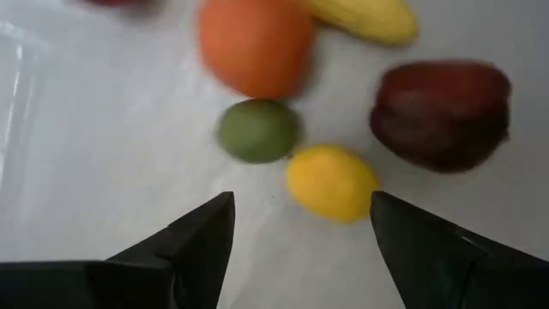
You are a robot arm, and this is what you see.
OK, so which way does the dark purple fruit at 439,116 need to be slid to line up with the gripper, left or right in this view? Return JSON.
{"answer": "left"}

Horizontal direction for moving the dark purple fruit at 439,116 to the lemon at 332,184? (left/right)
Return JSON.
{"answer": "left"}

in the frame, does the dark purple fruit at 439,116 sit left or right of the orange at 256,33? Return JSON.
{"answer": "right"}

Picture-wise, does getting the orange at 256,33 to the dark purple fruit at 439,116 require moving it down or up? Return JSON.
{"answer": "down"}

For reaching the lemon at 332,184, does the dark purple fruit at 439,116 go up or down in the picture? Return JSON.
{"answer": "down"}

